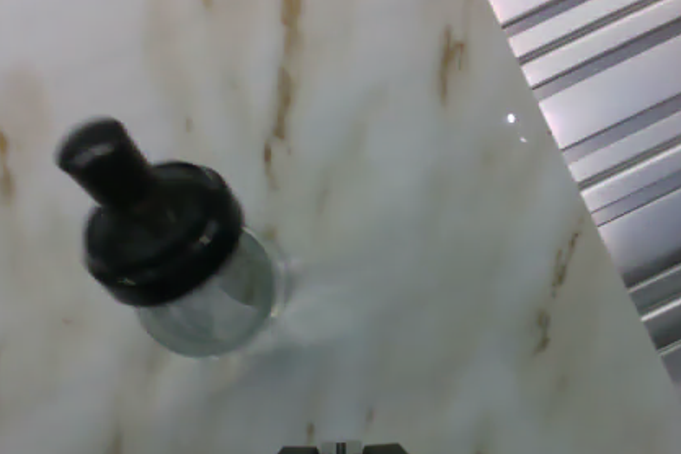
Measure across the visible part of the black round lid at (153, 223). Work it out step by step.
Real span ≈ 6.9 cm
Edge pixels: (67, 137), (208, 278)
Span in the image = √((208 - 67)² + (278 - 137)²) = 199 px
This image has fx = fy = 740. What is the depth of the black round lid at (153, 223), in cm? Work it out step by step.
Depth = focal length · real span / span in the image = 740 · 6.9 / 199 = 25.7 cm
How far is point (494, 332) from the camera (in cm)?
41.1
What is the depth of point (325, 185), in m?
0.402
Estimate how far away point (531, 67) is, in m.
0.414
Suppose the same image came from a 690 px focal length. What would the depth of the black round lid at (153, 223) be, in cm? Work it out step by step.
Depth = focal length · real span / span in the image = 690 · 6.9 / 199 = 23.9 cm
